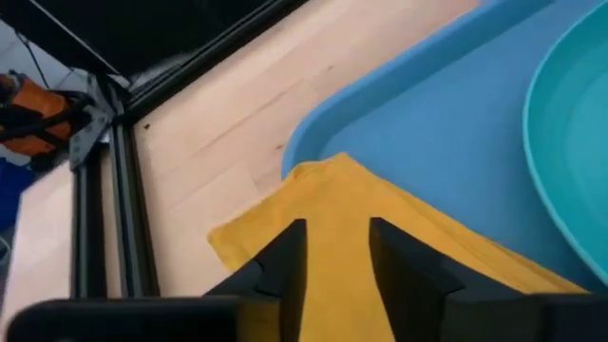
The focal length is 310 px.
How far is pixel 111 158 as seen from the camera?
355mm

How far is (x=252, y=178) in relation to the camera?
0.28 metres

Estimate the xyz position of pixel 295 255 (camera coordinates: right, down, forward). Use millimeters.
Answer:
(-3, 20, 78)

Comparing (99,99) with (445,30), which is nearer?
(445,30)

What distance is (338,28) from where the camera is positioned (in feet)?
1.07

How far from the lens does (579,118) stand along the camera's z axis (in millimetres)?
177

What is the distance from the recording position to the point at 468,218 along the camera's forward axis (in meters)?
0.19

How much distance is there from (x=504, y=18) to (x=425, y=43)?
0.06 meters

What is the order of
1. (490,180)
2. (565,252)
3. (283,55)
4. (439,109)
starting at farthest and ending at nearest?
(283,55) > (439,109) > (490,180) > (565,252)

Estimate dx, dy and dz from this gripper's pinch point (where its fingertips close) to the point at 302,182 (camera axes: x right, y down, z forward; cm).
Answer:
(-1.3, -1.3, 12.5)

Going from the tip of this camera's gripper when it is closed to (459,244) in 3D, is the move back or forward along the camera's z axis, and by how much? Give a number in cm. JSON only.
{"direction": "forward", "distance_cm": 5.5}

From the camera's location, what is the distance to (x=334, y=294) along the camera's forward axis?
189 millimetres

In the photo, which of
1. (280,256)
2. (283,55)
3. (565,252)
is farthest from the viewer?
(283,55)

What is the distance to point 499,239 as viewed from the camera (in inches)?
6.84

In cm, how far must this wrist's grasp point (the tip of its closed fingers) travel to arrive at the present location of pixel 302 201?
12.0

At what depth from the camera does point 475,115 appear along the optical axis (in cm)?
21.5

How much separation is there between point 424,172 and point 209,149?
215 mm

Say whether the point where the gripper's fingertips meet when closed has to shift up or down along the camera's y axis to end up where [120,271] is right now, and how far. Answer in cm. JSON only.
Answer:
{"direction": "down", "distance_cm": 6.6}

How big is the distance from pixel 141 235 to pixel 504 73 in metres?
0.33

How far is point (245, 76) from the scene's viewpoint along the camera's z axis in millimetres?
357

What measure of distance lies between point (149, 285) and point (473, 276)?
0.26 metres

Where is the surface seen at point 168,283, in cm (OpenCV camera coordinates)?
(-11.8, 9.3, 26.2)

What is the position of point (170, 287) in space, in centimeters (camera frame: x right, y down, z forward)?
(-11.5, 9.6, 25.9)

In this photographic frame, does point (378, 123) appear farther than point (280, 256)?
Yes

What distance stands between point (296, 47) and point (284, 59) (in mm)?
20

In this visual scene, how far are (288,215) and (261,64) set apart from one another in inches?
8.10

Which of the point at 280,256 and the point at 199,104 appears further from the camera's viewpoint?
the point at 199,104
